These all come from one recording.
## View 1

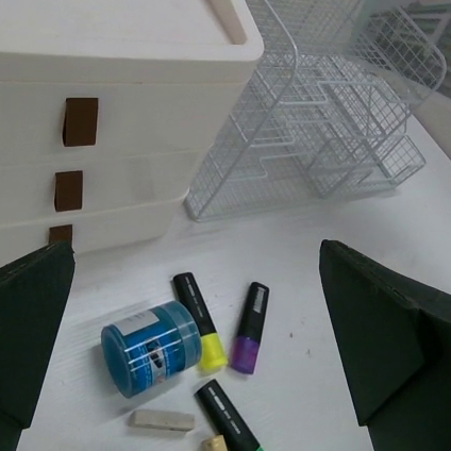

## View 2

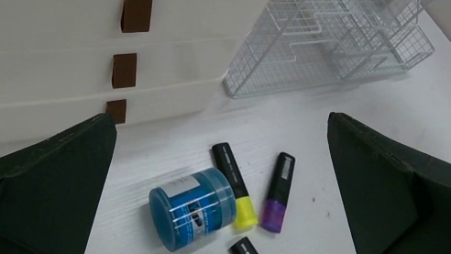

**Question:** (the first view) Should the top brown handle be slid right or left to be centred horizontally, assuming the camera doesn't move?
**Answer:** Right.

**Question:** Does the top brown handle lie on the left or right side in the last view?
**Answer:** Left.

